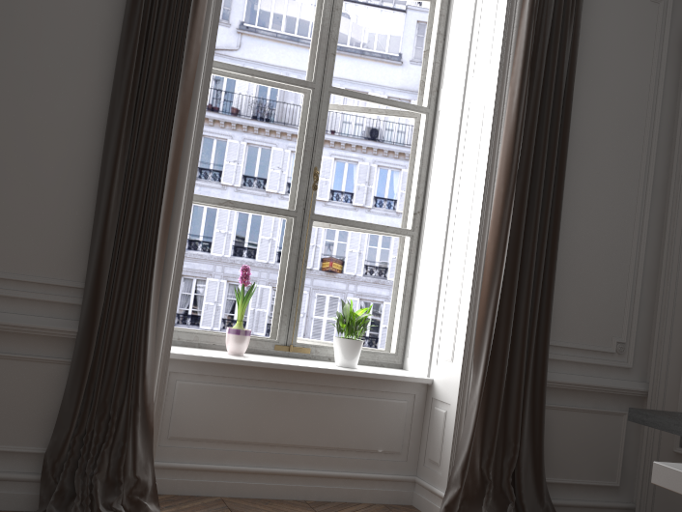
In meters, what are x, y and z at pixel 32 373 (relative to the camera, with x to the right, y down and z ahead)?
(-1.32, 0.50, 3.67)

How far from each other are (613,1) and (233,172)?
12.7 feet

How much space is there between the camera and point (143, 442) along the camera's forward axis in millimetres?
3717

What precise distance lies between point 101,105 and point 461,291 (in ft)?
6.64

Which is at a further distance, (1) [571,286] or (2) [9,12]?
(1) [571,286]

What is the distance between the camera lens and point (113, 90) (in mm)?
3724

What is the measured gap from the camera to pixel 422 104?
5.17 m

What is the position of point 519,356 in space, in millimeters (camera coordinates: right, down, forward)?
(896, 506, 4301)

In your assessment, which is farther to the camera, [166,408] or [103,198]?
[166,408]

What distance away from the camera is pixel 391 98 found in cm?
792

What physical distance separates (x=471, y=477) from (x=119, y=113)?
2.41m

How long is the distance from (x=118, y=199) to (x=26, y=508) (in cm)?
136

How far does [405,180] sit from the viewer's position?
7.92 metres

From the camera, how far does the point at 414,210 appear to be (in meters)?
5.00

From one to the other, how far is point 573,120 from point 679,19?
95 cm

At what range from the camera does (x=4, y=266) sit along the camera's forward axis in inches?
143

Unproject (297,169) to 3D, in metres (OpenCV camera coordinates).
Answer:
(-0.25, -0.50, 4.91)

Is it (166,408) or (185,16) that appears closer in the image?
(185,16)

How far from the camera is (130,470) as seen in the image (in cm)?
365

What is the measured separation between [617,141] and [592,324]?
1.02 metres

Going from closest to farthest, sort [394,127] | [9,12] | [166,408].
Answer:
1. [9,12]
2. [166,408]
3. [394,127]

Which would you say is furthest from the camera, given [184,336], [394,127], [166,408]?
[394,127]

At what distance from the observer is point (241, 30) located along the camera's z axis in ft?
24.9
